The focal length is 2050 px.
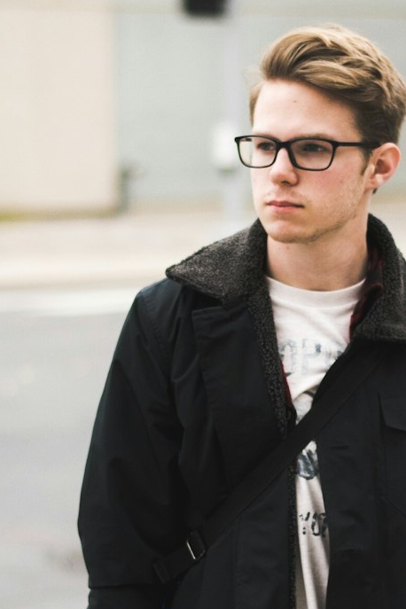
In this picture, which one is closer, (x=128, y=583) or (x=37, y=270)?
(x=128, y=583)

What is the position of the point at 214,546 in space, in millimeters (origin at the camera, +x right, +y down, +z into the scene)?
(15, 316, 2665)

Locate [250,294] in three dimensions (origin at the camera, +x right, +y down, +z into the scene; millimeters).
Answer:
(63, -13, 2707)

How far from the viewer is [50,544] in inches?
342

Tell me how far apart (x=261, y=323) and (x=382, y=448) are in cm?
23

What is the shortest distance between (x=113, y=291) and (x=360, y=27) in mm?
15710

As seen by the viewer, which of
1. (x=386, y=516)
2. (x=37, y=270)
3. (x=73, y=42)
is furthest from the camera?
(x=73, y=42)

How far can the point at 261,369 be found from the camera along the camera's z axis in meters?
2.66

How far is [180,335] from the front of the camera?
2.70m

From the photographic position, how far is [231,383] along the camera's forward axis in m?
2.66

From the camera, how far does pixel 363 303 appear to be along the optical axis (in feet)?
8.96

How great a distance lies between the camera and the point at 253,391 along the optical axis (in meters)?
2.65

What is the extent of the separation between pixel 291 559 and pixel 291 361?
0.27m

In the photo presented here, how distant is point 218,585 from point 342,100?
648 mm

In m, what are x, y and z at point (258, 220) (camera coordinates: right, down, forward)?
(0.07, -0.11, 2.77)

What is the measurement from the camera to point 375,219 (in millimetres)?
2905

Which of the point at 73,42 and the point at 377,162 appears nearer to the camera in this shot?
the point at 377,162

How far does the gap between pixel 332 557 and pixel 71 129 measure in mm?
30181

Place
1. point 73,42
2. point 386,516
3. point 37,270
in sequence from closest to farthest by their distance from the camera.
point 386,516 → point 37,270 → point 73,42

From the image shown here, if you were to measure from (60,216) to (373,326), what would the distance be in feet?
98.4

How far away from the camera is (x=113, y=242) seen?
90.3ft

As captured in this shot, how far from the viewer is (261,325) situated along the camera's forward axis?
2.68m

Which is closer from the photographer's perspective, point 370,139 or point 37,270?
point 370,139
